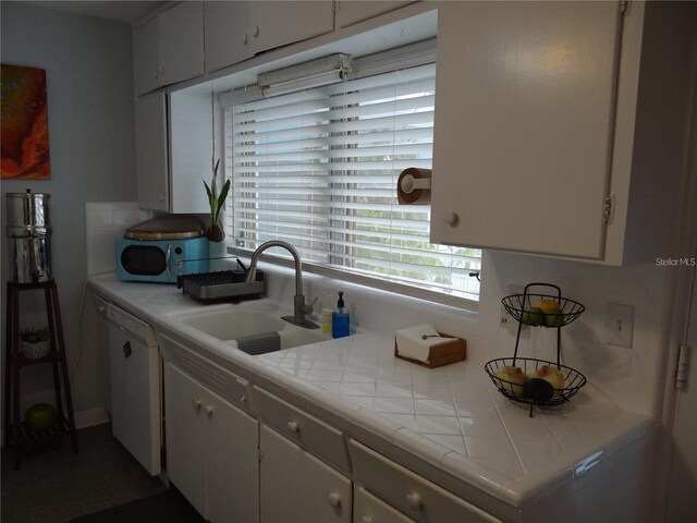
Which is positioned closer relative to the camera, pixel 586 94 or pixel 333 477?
pixel 586 94

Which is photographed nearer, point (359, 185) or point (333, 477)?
point (333, 477)

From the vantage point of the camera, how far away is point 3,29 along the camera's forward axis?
2.86 metres

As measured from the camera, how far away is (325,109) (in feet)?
8.09

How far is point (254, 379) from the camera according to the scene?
1.71m

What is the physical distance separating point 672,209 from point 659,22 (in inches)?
17.0

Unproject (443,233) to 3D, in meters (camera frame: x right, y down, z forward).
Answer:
(0.26, -0.08, 1.47)

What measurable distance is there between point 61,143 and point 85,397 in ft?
4.99

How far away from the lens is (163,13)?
2.87 metres

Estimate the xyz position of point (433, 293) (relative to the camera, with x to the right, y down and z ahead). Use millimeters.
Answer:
(315, 118, 1974)

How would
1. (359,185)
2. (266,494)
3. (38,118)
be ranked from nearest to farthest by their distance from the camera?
(266,494) → (359,185) → (38,118)

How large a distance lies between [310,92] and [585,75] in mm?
1603

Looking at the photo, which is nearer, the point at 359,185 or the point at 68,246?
the point at 359,185

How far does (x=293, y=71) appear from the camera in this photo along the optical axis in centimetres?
231

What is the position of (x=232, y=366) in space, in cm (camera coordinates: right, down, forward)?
(-39, 36, 181)

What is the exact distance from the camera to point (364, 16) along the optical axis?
5.60 feet

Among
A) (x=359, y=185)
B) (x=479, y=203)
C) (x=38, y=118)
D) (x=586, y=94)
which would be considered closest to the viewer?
(x=586, y=94)

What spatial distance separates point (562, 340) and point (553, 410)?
0.25m

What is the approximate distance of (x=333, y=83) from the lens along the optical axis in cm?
235

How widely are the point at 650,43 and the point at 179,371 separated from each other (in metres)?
1.99

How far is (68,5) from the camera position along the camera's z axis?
292 cm

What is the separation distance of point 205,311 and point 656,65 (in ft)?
6.47

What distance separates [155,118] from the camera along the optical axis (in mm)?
3104
